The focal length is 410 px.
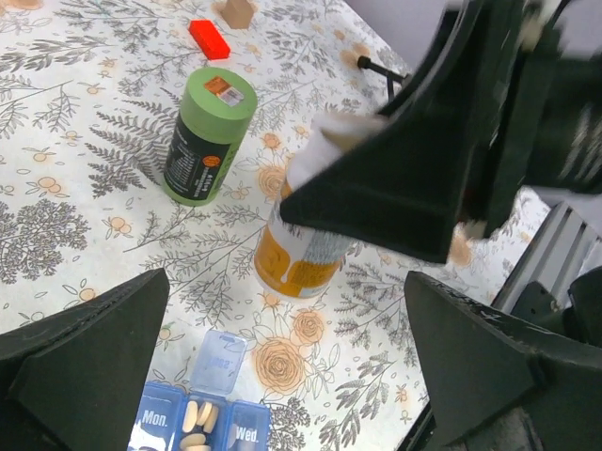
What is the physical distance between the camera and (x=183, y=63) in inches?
16.85

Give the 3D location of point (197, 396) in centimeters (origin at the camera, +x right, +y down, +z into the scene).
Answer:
(-6.6, 10.9, 25.2)

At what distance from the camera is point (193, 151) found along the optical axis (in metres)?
0.287

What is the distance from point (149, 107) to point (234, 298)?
0.662 feet

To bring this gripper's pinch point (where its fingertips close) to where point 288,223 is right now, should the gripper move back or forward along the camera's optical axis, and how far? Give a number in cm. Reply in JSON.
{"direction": "forward", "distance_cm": 5.3}

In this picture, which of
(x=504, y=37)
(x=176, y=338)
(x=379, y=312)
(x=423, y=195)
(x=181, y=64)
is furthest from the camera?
(x=181, y=64)

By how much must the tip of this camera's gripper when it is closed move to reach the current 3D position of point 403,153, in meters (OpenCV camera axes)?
(0.049, -0.050, 0.020)

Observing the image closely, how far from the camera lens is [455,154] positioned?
15.9 cm

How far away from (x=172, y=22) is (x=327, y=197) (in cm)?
38.1

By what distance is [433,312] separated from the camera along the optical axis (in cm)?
12.2

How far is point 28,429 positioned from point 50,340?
17 millimetres

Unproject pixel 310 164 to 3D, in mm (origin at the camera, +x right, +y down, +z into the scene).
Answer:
(5, -29, 195)

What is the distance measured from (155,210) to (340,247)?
0.574ft

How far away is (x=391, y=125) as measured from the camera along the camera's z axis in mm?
163

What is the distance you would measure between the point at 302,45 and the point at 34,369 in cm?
54.6

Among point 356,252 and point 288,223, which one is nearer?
point 288,223

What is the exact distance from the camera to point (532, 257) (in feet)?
1.695

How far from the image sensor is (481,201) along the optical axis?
0.178m

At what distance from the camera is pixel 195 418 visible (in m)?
0.251

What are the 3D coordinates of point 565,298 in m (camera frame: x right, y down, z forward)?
(0.325, 0.090, 0.501)

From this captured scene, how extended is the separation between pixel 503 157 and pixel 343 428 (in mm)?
232

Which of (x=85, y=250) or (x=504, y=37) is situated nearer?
(x=504, y=37)

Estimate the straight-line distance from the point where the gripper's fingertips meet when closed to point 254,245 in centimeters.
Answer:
20.4

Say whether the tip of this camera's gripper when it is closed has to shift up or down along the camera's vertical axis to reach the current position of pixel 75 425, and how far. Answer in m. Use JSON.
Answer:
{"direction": "down", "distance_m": 0.023}

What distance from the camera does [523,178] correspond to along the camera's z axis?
0.538 ft

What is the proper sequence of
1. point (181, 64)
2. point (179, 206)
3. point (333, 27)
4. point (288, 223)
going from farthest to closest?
point (333, 27) → point (181, 64) → point (179, 206) → point (288, 223)
